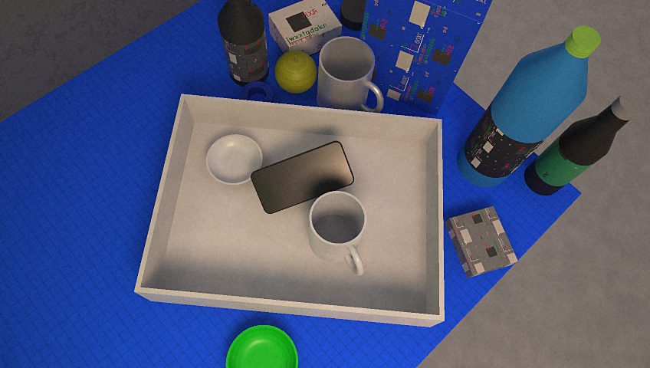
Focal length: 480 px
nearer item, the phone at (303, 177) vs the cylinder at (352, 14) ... The phone
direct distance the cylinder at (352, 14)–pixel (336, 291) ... 19.6 inches
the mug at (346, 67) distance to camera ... 31.5 inches
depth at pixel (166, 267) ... 27.4 inches
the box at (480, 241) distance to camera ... 27.9 inches
